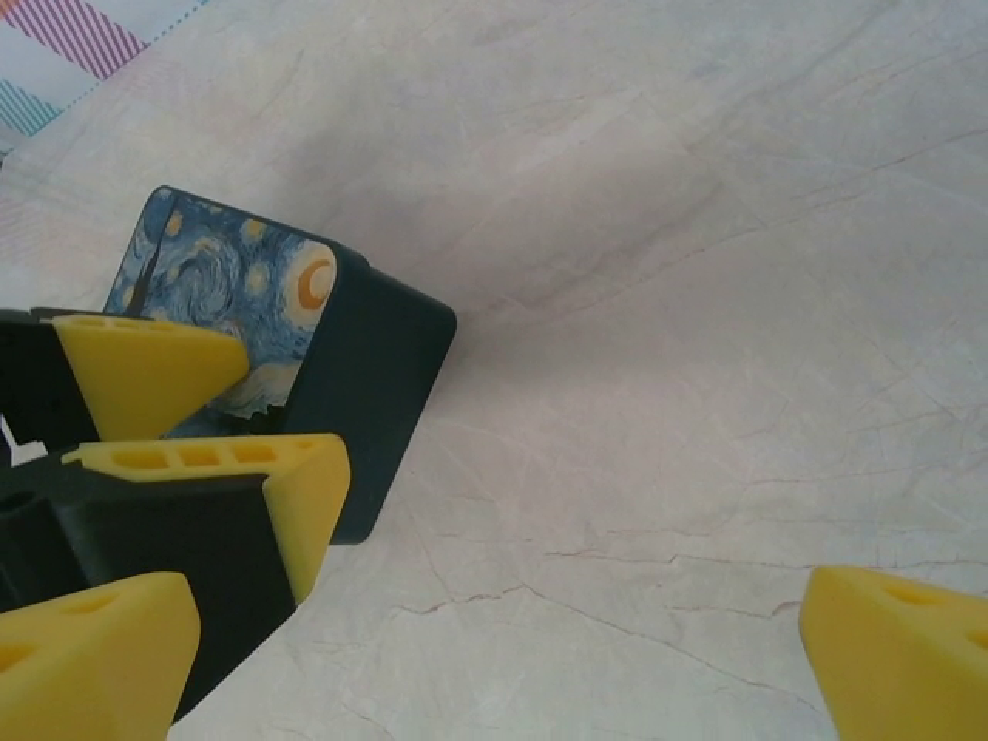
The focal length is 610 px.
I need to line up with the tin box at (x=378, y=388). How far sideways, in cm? 4.8 centimetres left
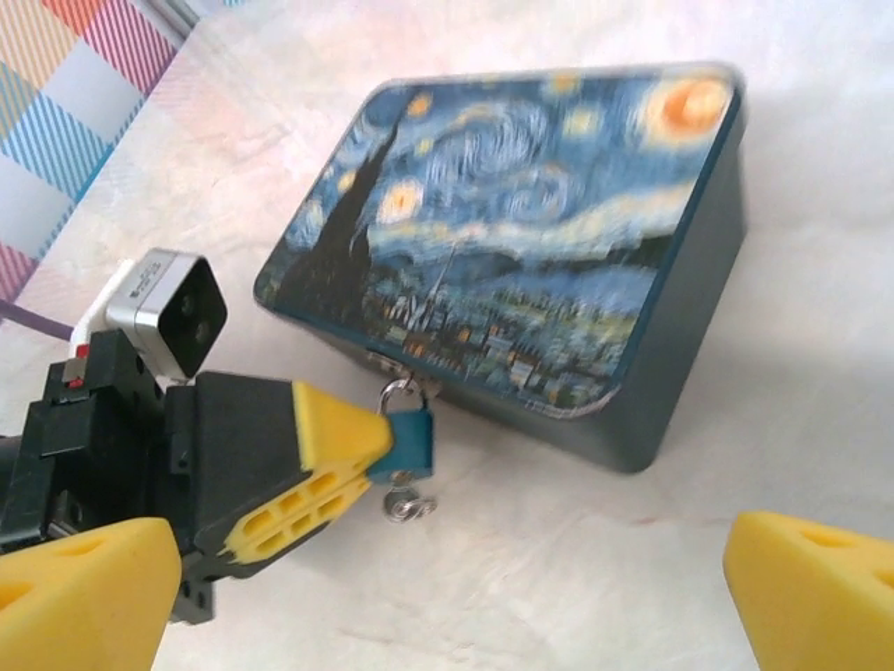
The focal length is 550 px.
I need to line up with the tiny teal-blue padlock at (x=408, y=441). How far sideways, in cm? 1.4 centimetres left
